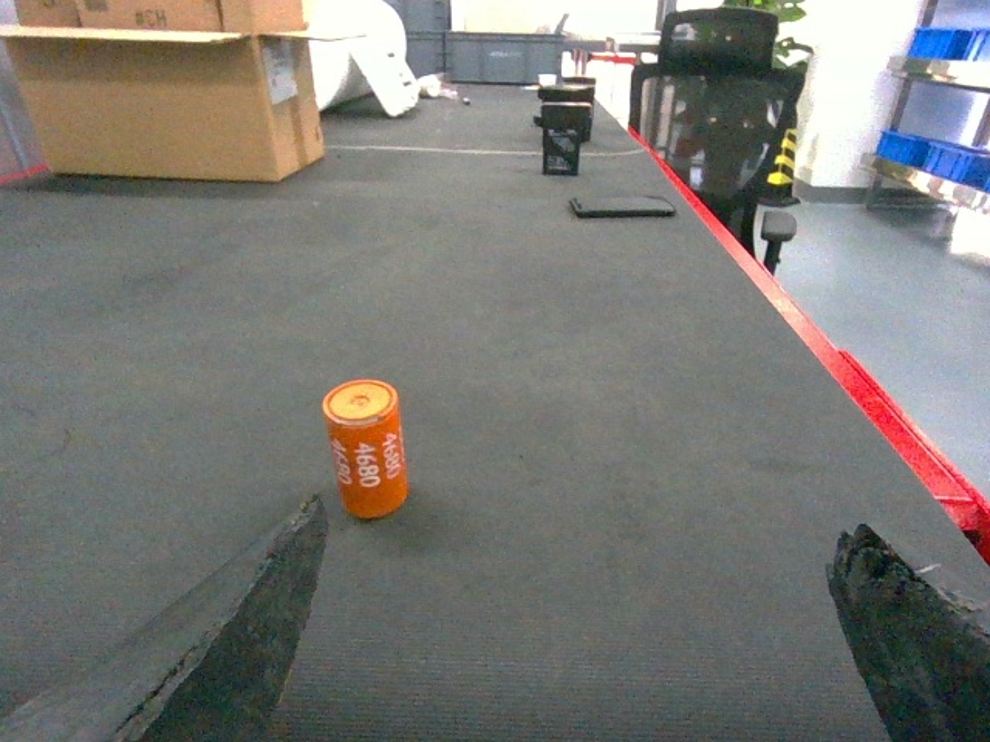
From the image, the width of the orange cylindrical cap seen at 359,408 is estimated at 1.7in.
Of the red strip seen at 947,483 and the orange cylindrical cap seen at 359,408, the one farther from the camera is the red strip.
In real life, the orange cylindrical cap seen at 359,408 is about 3.5in long.
